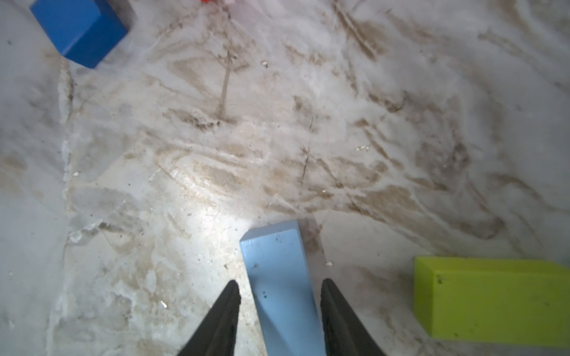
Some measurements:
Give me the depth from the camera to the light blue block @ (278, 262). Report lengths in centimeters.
9.4 centimeters
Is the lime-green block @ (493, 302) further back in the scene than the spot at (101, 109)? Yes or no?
no
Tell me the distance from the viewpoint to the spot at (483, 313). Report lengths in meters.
0.087 meters
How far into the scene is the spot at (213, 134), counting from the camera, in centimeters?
10.9 centimeters
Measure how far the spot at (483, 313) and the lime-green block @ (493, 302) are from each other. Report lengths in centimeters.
0.7 centimeters
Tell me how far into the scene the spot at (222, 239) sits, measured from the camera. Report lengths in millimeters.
112 millimeters
